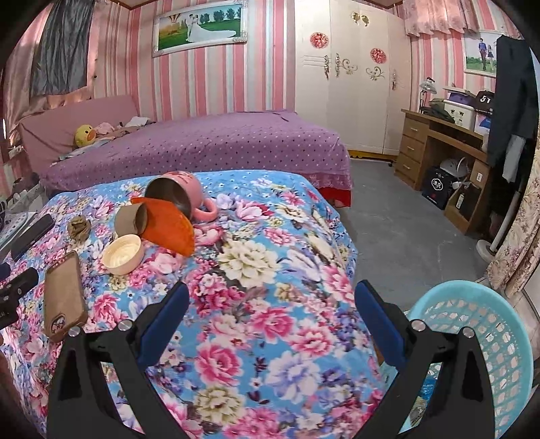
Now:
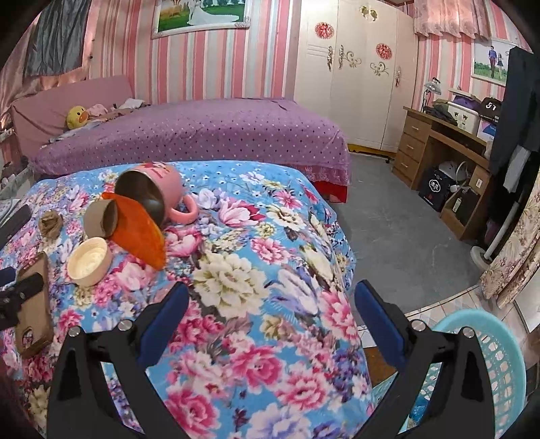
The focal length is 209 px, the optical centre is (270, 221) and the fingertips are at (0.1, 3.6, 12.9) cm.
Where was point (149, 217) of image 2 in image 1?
[181, 213]
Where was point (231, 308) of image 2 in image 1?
[250, 280]
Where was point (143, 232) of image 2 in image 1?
[174, 227]
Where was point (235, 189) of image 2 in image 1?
[247, 192]
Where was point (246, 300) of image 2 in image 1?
[262, 272]
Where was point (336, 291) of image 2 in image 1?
[336, 266]
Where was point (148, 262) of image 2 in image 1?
[178, 251]
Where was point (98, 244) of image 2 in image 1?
[131, 240]
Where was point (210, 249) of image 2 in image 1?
[231, 238]
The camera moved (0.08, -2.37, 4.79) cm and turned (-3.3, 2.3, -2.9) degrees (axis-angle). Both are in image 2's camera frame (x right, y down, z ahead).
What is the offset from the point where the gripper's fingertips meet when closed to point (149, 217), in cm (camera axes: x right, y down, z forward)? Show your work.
Match in image 1: (181, 213)
Lens distortion: too large to triangulate
Estimated depth ≈ 16.1 cm
Right of the camera ≈ -10.6 cm
Down from the camera ≈ -0.4 cm
Offset = (right, down, depth) − fingertips = (-10.6, -0.4, 16.1) − (0.1, 3.6, 12.9) = (-10.7, -4.0, 3.2) cm
Would closing now pinch that exact spot? no
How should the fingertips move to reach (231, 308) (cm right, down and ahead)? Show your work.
Match in image 1: (250, 280)
Lens distortion: too large to triangulate
Estimated depth ≈ 15.1 cm
Right of the camera ≈ -3.1 cm
Down from the camera ≈ 6.8 cm
Offset = (right, down, depth) − fingertips = (-3.1, 6.8, 15.1) − (0.1, 3.6, 12.9) = (-3.2, 3.2, 2.2) cm
Would closing now pinch that exact spot? no
